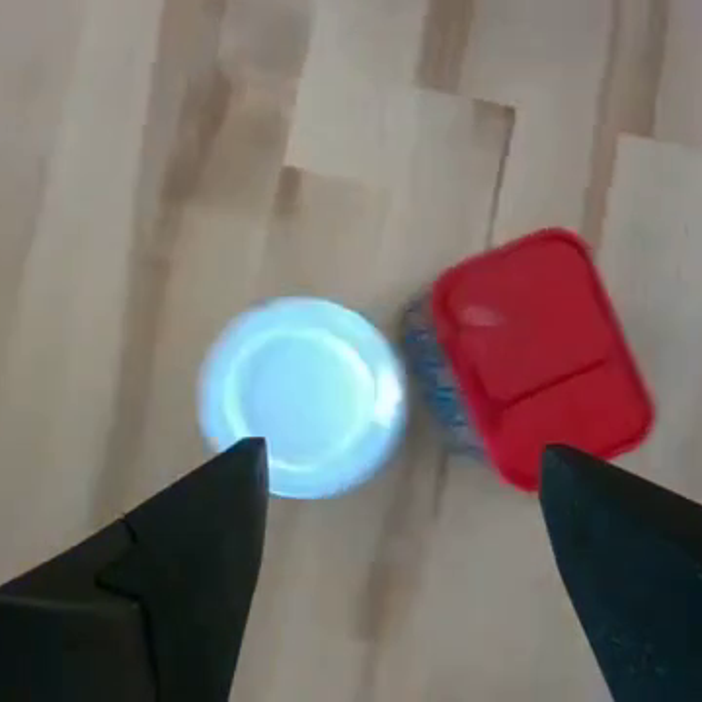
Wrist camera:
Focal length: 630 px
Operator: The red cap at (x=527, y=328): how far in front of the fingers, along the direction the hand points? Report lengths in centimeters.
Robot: Around 6.6 centimeters
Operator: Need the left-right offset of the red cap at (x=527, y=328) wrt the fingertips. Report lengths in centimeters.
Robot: Right: 3.8 centimeters
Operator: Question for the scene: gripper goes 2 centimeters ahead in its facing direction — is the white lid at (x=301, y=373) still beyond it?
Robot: Yes
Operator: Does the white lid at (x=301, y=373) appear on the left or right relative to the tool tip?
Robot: Left
